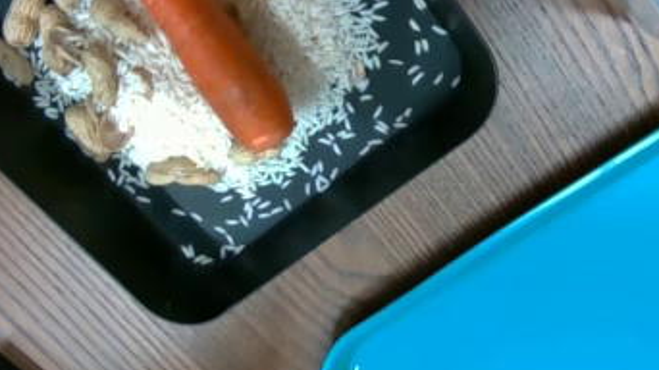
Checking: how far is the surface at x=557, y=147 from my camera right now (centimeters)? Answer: 28.4 centimetres.
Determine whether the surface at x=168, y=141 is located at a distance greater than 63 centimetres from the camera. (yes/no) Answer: No.
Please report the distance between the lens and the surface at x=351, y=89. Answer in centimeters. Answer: 28.2 centimetres.
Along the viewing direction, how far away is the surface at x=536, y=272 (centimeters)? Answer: 30.3 centimetres.
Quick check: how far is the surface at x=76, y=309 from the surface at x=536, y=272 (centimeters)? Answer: 24.2 centimetres.
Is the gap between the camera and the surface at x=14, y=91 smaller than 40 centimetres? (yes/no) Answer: Yes.
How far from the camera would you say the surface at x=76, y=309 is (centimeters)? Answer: 34.2 centimetres.
